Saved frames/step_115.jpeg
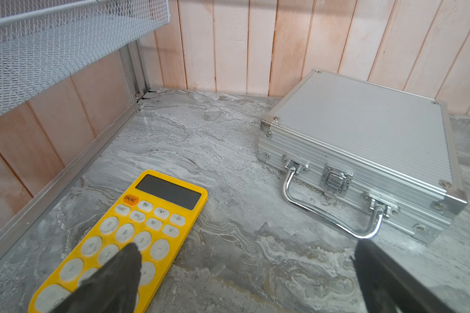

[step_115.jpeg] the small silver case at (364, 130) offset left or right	0.139 m right
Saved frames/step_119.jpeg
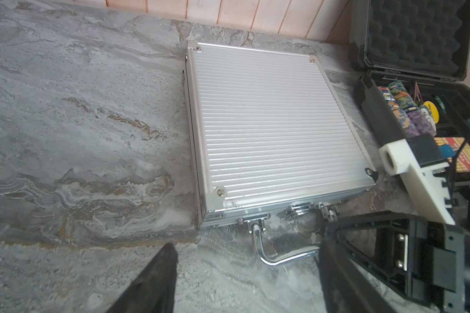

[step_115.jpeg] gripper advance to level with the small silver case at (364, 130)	0.170 m
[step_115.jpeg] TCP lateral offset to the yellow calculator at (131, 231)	0.111 m left
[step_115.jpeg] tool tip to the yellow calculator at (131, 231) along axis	0.080 m
